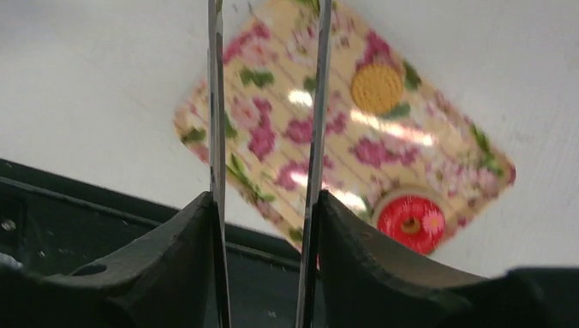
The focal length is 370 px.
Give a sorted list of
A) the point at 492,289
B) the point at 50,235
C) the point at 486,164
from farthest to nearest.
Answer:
the point at 50,235 > the point at 486,164 > the point at 492,289

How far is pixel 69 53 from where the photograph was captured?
1.335 feet

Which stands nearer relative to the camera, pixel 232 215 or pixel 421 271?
pixel 421 271

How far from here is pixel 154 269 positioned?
0.233 ft

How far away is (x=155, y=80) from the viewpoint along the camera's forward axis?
401 mm

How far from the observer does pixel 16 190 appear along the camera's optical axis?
1.522 feet

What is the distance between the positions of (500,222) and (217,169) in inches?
11.84

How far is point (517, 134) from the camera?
0.365 meters

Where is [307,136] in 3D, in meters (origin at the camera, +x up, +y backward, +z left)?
(0.029, -0.388, -0.019)

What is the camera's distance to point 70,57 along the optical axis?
408 mm

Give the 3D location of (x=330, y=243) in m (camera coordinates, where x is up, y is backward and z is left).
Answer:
(-0.024, -0.113, -0.012)

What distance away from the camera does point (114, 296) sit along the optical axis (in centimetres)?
4.8

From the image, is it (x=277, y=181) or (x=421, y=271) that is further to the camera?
(x=277, y=181)

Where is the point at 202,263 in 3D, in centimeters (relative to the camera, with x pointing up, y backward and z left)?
(-3.0, -11.2, 2.6)

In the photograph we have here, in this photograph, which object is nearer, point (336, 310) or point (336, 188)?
point (336, 310)

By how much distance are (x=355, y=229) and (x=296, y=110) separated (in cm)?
29.1

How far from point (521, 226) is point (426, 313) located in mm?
401

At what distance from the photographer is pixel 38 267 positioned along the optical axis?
18.93 inches

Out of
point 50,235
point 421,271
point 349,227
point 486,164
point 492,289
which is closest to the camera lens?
point 492,289

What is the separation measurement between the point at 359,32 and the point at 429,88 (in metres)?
0.085

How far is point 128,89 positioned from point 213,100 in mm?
105

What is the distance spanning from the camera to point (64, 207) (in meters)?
0.459

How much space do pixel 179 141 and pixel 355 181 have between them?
200mm
